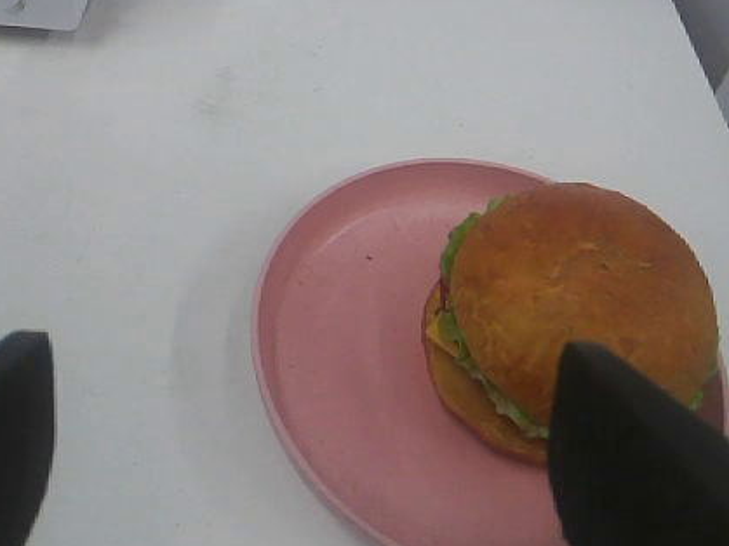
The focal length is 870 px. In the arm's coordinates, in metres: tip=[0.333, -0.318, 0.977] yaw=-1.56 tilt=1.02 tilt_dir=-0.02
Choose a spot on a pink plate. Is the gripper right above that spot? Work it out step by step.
Pink plate: at (331, 359)
Going straight down, the gripper lands: below the picture
Gap right in the picture ≈ 0.025 m
Gap up in the picture ≈ 0.122 m
Picture right, in the arm's axes = (cos(yaw), sin(yaw)) = (cos(-1.56), sin(-1.56)) = (0.011, -1.000)
Picture up, in the arm's axes = (-sin(yaw), cos(yaw)) = (1.000, 0.011)
Move = gap right × picture right + gap up × picture up = 0.025 × (0.011, -1.000) + 0.122 × (1.000, 0.011) = (0.122, -0.024) m
Target = tip + move = (0.333, -0.318) + (0.122, -0.024) = (0.455, -0.342) m
Length of the move = √(0.122² + (-0.024)²) = 0.124 m
Lined up (within 0.02 m)? 0.124 ≥ 0.02, so no
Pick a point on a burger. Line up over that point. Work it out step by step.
Burger: at (575, 308)
Going straight down, the gripper lands: below the picture
Gap right in the picture ≈ 0.104 m
Gap up in the picture ≈ 0.100 m
Picture right, in the arm's axes = (cos(yaw), sin(yaw)) = (cos(-1.56), sin(-1.56)) = (0.011, -1.000)
Picture up, in the arm's axes = (-sin(yaw), cos(yaw)) = (1.000, 0.011)
Move = gap right × picture right + gap up × picture up = 0.104 × (0.011, -1.000) + 0.100 × (1.000, 0.011) = (0.101, -0.103) m
Target = tip + move = (0.333, -0.318) + (0.101, -0.103) = (0.434, -0.421) m
Length of the move = √(0.101² + (-0.103)²) = 0.144 m
Already lined up (within 0.02 m)? 0.144 ≥ 0.02, so no
